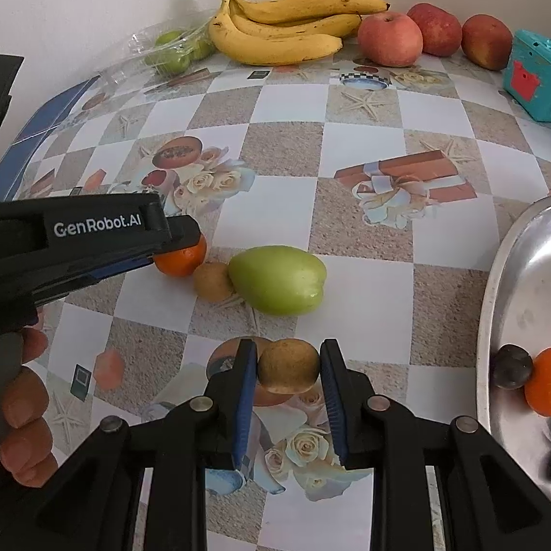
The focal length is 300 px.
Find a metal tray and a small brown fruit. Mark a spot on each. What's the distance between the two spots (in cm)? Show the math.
Metal tray: at (529, 309), depth ≈ 14.2 cm
Small brown fruit: at (287, 368), depth ≈ 11.3 cm
Difference across the image ≈ 15.7 cm
Depth difference = 14.2 - 11.3 = 2.9 cm
Straight-line distance = sqrt(difference across the image^2 + depth difference^2) = sqrt(15.7^2 + 2.9^2) = 16.0 cm
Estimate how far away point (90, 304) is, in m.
0.198
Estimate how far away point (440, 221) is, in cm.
17.7
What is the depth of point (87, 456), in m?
0.052
